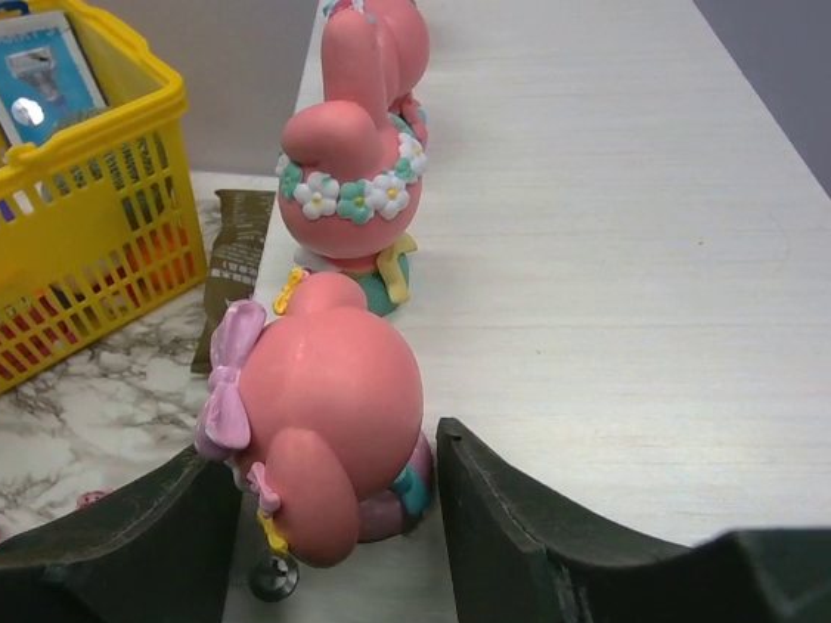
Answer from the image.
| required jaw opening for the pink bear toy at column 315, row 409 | 40 mm |
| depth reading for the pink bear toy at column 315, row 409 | 99 mm |
